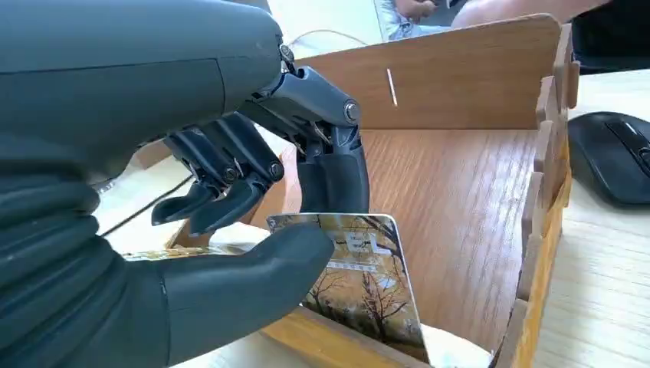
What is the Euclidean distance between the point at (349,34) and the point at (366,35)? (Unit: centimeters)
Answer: 3.4 cm.
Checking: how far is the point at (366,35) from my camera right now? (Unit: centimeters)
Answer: 44.8 cm.
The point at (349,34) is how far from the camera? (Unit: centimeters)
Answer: 42.5 cm.
